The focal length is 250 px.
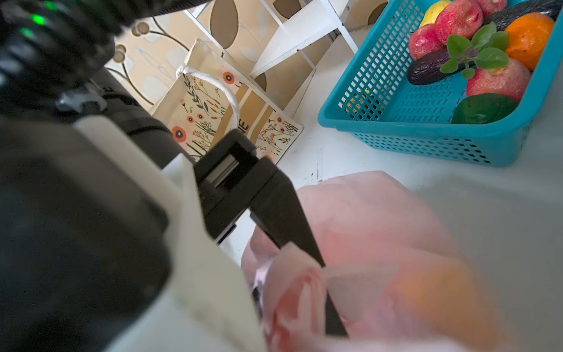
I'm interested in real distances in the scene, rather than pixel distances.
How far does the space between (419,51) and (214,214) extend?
45.3 cm

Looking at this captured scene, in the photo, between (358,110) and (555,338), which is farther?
(358,110)

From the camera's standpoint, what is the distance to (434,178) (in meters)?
0.322

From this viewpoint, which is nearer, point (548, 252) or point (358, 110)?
point (548, 252)

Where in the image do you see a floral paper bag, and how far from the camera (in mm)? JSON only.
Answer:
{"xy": [216, 112], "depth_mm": 546}

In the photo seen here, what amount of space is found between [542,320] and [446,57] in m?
0.317

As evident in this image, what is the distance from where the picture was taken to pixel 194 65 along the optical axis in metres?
0.510

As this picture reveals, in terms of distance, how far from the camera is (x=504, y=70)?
0.865 feet

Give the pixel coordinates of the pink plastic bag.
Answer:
(367,217)

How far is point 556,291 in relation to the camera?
0.203m

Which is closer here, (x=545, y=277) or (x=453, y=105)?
(x=545, y=277)

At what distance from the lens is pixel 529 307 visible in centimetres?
21.0

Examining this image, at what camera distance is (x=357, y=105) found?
414mm

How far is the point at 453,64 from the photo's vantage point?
289mm

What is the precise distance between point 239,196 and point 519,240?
27.5 cm

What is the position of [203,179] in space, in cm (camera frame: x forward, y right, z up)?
(10.9, -3.3, -0.1)

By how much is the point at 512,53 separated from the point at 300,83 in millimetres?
576

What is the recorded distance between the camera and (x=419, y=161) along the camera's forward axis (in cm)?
34.8

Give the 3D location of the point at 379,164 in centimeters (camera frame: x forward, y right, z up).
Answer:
(39.5, 15.6, 1.7)
